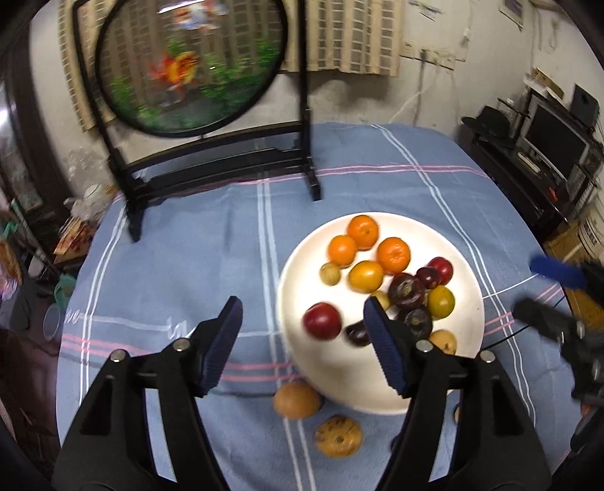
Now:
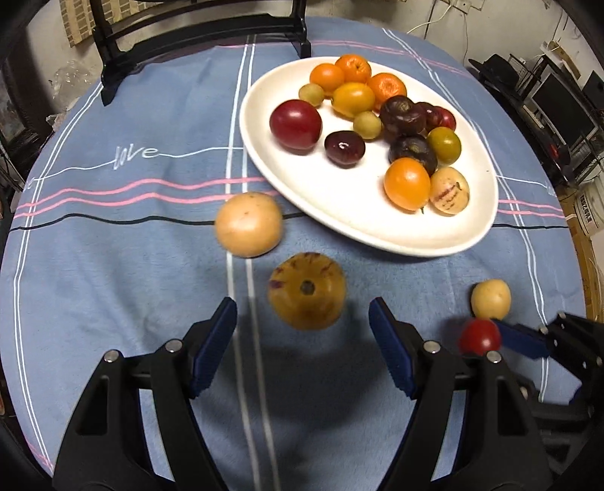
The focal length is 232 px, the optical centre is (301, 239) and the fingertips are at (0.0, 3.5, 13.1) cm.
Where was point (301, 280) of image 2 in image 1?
[335, 437]
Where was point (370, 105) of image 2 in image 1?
[379, 281]
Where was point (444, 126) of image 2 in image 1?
[441, 284]
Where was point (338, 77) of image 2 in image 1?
[351, 249]
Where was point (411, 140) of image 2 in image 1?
[412, 314]
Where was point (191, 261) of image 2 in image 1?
[259, 423]
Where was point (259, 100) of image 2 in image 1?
[289, 284]
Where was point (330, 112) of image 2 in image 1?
[347, 286]
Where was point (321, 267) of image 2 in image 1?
[347, 429]
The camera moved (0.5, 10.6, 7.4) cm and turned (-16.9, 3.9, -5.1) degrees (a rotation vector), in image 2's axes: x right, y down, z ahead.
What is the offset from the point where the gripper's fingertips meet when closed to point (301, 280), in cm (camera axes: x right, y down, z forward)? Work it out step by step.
Match in image 1: (335, 437)
Lens distortion: too large to triangulate
Depth ≈ 12.3 cm
Right of the camera = (x − centre x) × depth / focal length = (301 − 301) × 12.3 / 232 = 0.0 cm
Down from the camera = (y − centre y) × depth / focal length = (280 − 239) × 12.3 / 232 = 2.2 cm
Offset = (right, down, depth) − fingertips = (0.0, 2.2, 12.3) − (0.0, 3.5, 13.1) = (0.0, -1.3, -0.8) cm
Between the fingers? maybe
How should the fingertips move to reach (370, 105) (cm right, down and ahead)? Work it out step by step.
Match in image 1: (379, 281)
Lens distortion: too large to triangulate
Depth ≈ 18.5 cm
Right of the camera ≈ 6.4 cm
Down from the camera ≈ -12.6 cm
Offset = (right, down, depth) − fingertips = (6.4, -12.6, 18.5) − (0.0, 3.5, 13.1) = (6.4, -16.1, 5.4) cm
Between the fingers? no
